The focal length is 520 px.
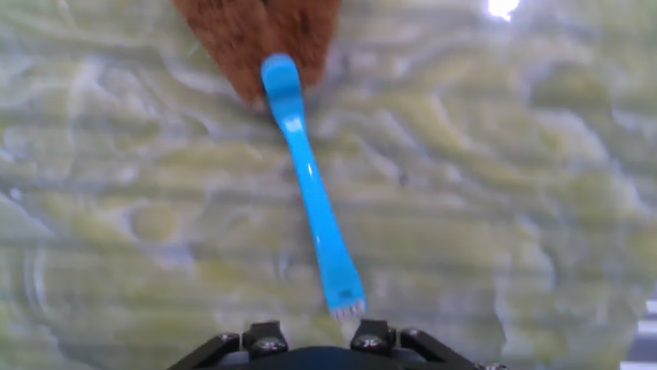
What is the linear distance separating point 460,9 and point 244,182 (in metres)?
0.16

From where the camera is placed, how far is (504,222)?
1.091 ft

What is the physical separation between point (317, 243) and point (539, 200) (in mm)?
142

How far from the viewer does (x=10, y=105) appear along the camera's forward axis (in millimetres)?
288

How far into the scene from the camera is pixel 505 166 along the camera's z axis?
31.8 centimetres

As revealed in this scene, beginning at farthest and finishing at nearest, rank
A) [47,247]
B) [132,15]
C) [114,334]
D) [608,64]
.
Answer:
1. [114,334]
2. [47,247]
3. [608,64]
4. [132,15]

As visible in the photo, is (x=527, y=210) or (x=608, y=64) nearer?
(x=608, y=64)

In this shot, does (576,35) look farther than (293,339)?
No

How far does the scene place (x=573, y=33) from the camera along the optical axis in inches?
11.38

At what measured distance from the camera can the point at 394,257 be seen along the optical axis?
13.32 inches

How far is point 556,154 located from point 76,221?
11.59 inches

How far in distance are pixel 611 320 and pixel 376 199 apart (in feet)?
0.64

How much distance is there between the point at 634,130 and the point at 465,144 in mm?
102

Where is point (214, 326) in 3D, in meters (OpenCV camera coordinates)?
(-0.077, 0.096, 0.351)

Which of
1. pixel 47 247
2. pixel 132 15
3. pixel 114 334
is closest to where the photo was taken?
pixel 132 15

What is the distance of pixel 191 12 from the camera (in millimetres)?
237

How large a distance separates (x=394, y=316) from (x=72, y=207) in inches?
8.55

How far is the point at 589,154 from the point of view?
12.50 inches

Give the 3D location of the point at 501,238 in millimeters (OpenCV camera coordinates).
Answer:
(112, 35, 337)

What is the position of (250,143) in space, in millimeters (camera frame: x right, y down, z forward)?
(-45, -25, 304)

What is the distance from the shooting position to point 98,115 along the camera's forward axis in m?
0.29

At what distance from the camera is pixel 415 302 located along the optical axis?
353 mm

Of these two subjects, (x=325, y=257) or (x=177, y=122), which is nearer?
(x=177, y=122)
